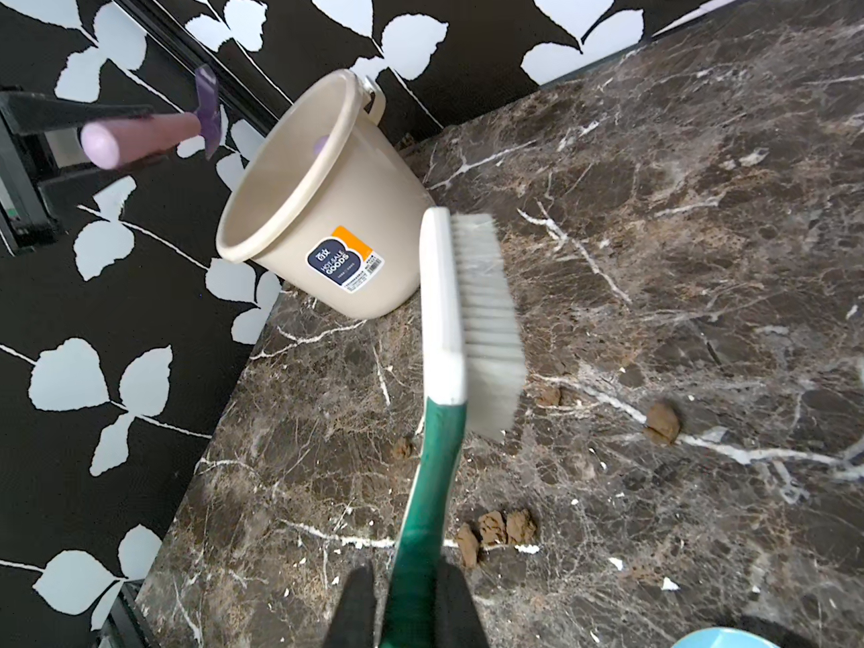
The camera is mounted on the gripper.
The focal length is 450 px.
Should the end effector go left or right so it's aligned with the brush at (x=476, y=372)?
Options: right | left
right
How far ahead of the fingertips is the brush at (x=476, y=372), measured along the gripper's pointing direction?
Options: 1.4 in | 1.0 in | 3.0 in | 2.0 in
1.4 in
